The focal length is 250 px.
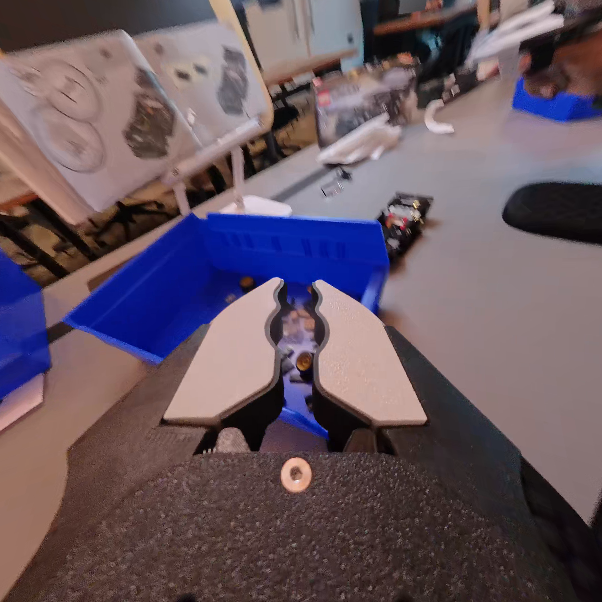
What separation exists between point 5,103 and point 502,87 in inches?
46.44

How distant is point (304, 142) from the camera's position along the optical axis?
3.027m

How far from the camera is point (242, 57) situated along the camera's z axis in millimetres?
414

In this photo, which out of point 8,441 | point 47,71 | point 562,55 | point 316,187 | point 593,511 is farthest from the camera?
point 316,187

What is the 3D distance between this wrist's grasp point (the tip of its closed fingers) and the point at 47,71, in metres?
0.325

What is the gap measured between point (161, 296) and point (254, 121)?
32.8cm

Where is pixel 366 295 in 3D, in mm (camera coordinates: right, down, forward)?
(69, -6, 267)

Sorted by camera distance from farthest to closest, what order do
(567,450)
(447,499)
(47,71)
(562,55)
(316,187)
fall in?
(316,187) > (562,55) > (47,71) > (567,450) > (447,499)

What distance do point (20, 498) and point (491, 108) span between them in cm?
117.0

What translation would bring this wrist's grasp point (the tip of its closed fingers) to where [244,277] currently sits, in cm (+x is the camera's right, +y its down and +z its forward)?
(-9.1, -3.0, 26.9)

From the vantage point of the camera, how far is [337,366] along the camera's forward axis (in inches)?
3.05

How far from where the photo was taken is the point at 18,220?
1459 mm

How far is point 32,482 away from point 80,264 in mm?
2361

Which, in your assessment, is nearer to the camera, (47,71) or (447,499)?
(447,499)

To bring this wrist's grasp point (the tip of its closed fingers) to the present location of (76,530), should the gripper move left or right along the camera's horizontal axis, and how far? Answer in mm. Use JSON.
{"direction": "left", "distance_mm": 38}

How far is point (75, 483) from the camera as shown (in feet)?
0.165

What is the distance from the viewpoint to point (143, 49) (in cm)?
30.7

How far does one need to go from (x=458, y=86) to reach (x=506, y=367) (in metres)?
1.079

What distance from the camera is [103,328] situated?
29.6cm

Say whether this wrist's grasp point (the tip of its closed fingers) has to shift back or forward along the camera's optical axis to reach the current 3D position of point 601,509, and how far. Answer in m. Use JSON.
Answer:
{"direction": "forward", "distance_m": 0.029}

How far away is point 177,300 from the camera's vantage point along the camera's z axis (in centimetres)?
37.7

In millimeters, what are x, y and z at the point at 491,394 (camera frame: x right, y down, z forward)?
(173, 85, 230)

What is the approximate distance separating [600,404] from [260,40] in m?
5.810

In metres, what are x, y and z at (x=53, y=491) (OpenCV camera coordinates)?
(-0.246, 0.188, 0.250)

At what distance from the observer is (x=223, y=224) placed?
1.188 ft

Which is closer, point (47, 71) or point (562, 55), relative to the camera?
point (47, 71)
